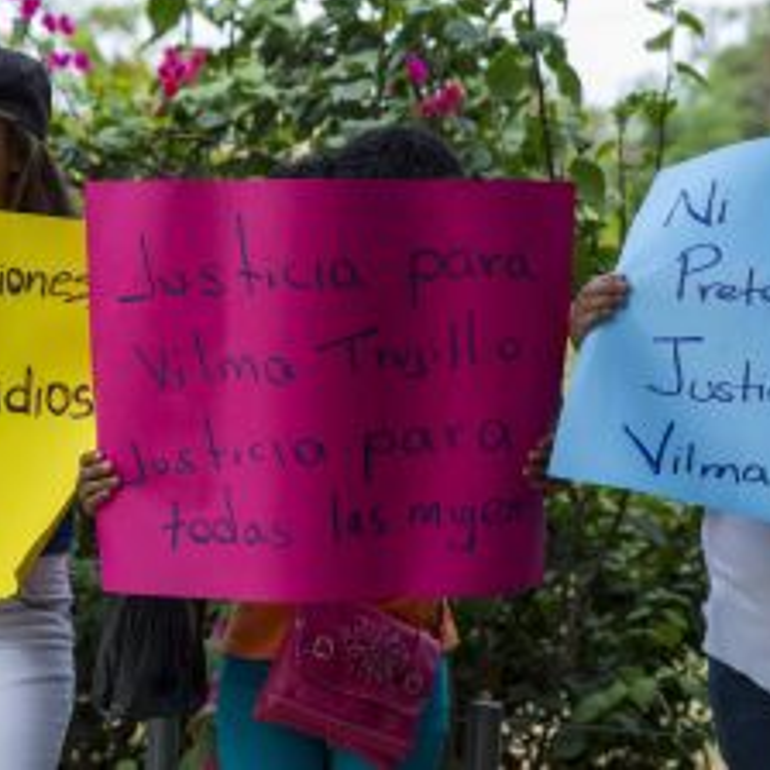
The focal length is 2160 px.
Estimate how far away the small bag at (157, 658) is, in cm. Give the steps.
Opposite edges: (149, 596), (149, 720)
True size ≈ 17.3 cm
Size in pixels = 720 - 596 = 124 px
Depth = focal length × true size / size in pixels = 2160 × 17.3 / 124 = 301.4 cm
